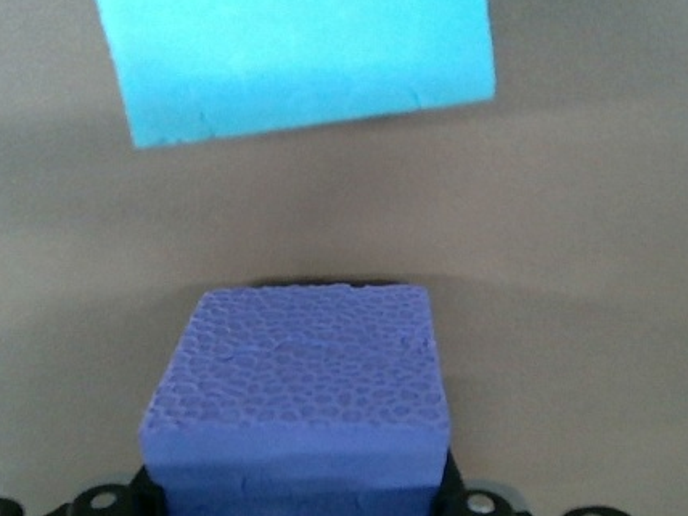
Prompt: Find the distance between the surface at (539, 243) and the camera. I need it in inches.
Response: 6.7 in.

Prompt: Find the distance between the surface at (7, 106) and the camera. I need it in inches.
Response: 6.4 in.

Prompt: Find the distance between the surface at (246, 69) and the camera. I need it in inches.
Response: 4.1 in.

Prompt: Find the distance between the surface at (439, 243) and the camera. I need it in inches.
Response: 6.7 in.

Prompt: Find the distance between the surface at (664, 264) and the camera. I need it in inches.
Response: 6.7 in.

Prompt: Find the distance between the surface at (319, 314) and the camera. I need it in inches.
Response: 6.2 in.

